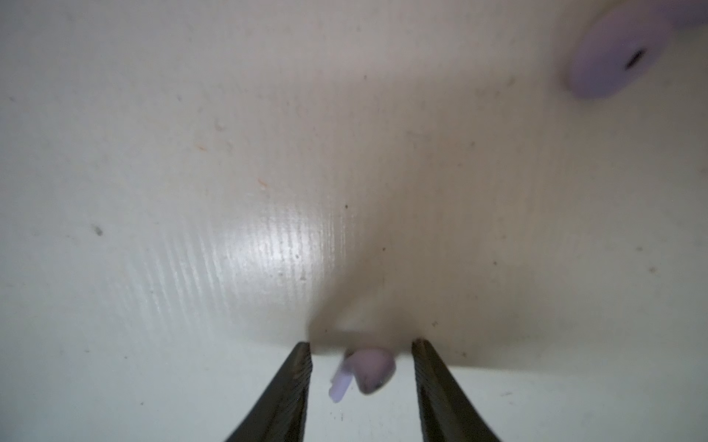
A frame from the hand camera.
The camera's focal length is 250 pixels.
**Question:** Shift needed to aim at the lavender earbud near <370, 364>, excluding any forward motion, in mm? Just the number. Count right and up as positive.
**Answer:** 4, -1

